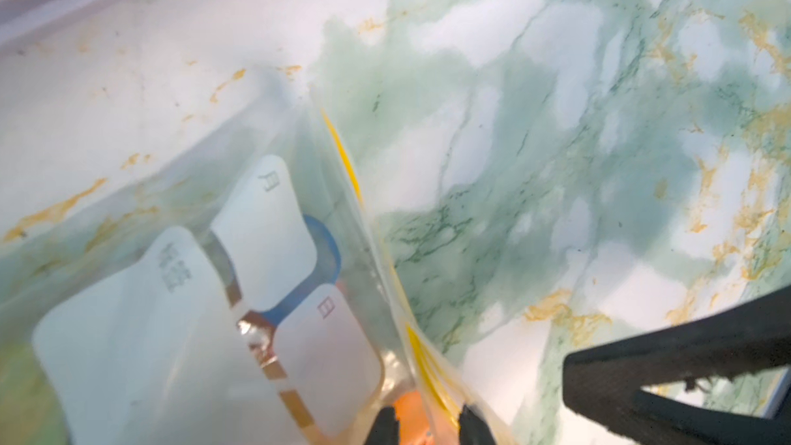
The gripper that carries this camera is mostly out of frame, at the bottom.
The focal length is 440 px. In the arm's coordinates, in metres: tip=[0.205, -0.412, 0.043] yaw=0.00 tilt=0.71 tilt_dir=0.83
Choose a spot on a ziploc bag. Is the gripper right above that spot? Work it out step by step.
Ziploc bag: pixel (184, 436)
Going straight down, the gripper lands at: (421, 431)
Error right in the image ≈ -0.045 m
Error up in the image ≈ 0.009 m
Image right, in the arm's axes = (cos(yaw), sin(yaw)) = (cos(0.00), sin(0.00)) = (1.000, 0.000)
Image up, in the arm's axes = (-sin(yaw), cos(yaw)) = (0.000, 1.000)
Move = error right × image right + error up × image up = -0.045 × (1.000, 0.000) + 0.009 × (0.000, 1.000) = (-0.045, 0.009) m
Target = tip + move = (0.205, -0.412) + (-0.045, 0.009) = (0.160, -0.403) m
Length of the move = √((-0.045)² + 0.009²) = 0.046 m
Lined up (within 0.02 m)? 0.046 ≥ 0.02, so no
